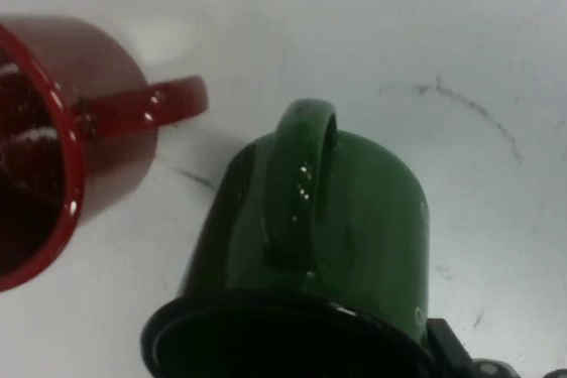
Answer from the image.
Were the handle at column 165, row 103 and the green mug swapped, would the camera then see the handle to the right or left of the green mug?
right
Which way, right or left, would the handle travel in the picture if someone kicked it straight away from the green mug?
left
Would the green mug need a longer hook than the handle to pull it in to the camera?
no
